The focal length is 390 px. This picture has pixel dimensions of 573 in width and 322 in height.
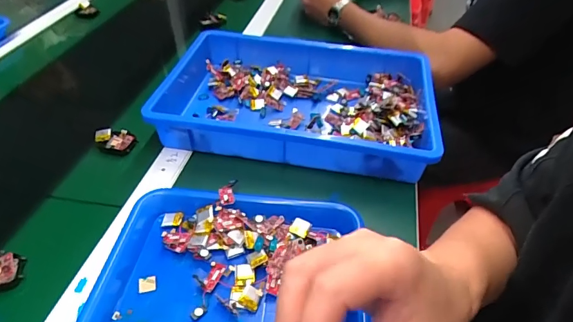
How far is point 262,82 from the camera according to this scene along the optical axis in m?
0.61

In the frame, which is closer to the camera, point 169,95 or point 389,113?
point 389,113

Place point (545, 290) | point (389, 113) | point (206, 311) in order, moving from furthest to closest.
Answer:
point (389, 113) → point (206, 311) → point (545, 290)

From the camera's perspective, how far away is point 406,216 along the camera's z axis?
493 mm

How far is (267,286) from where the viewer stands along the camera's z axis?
0.38m

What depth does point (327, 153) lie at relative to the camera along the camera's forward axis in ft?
1.57

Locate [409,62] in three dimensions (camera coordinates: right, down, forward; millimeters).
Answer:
(192, -154, 615)

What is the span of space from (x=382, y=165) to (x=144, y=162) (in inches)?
12.29

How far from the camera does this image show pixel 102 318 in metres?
0.35

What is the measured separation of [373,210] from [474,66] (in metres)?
0.31

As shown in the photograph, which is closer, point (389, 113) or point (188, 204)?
point (188, 204)

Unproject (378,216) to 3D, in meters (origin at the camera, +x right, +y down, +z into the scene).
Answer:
(0.117, 0.070, 0.496)

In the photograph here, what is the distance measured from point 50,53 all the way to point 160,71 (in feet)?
1.16

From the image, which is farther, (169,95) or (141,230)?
(169,95)

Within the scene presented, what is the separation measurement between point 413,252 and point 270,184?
0.31m

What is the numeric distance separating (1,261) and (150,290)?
0.15 m

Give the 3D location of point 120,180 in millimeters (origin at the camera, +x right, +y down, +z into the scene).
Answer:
(-215, 25, 507)

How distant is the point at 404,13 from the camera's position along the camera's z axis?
0.97m

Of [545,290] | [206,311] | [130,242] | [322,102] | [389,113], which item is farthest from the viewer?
[322,102]

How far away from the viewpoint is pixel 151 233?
43.1cm

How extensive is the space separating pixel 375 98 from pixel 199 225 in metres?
0.33

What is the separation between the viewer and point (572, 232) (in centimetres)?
28.6

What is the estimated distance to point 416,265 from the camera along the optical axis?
0.647ft
